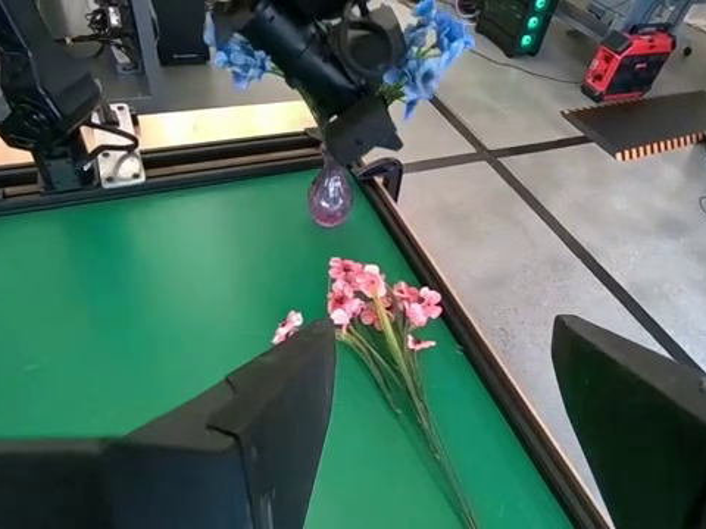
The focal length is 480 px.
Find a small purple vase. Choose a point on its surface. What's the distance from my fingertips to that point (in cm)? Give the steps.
Where the fingertips would meet: pixel (437, 342), depth ≈ 10.9 cm
Small purple vase: pixel (328, 191), depth ≈ 60.0 cm
Forward = object depth - fingertip depth = 60.0 - 10.9 = 49.1 cm
Right of the fingertips ≈ -8.9 cm
Down from the fingertips ≈ -10.6 cm
Total distance = √(forward² + right² + down²) = √(49.1² + (-8.9)² + (-10.6)²) = 51.0 cm
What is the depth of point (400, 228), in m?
0.641
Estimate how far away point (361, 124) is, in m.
0.446
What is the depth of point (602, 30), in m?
2.906
